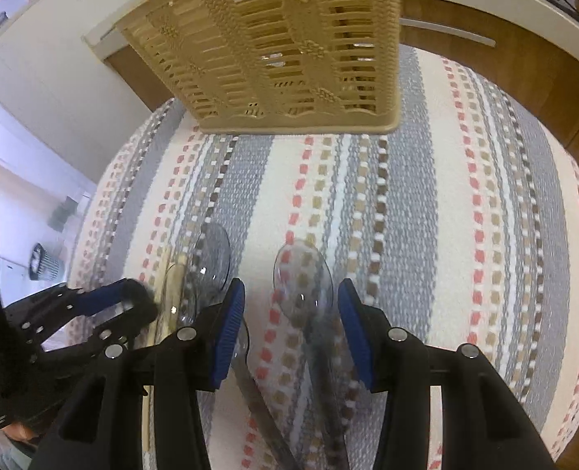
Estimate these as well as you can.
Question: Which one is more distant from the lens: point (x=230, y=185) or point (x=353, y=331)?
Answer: It would be point (x=230, y=185).

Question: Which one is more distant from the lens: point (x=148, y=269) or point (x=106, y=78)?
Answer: It would be point (x=106, y=78).

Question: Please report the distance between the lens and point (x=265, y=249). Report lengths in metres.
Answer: Point (x=265, y=249) sits about 0.166 meters away.

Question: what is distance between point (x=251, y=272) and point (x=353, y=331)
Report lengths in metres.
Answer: ~0.090 meters

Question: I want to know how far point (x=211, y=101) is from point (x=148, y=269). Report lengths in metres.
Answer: Approximately 0.149 meters.

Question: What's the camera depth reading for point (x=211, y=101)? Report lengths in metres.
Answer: Its depth is about 0.175 meters.

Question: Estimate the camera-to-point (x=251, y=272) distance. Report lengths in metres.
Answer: Somewhere near 0.164 meters.

